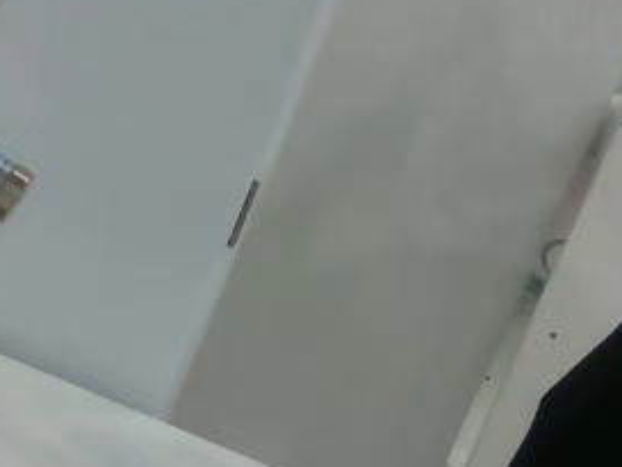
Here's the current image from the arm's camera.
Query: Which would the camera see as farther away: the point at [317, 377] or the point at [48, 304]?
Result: the point at [317, 377]
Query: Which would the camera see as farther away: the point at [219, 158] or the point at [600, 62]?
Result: the point at [600, 62]
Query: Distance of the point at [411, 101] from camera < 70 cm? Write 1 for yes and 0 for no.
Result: 0
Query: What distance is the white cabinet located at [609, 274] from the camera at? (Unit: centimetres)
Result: ~175 cm
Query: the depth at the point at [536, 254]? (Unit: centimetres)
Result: ~180 cm
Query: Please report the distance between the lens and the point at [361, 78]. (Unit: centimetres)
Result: ~170 cm
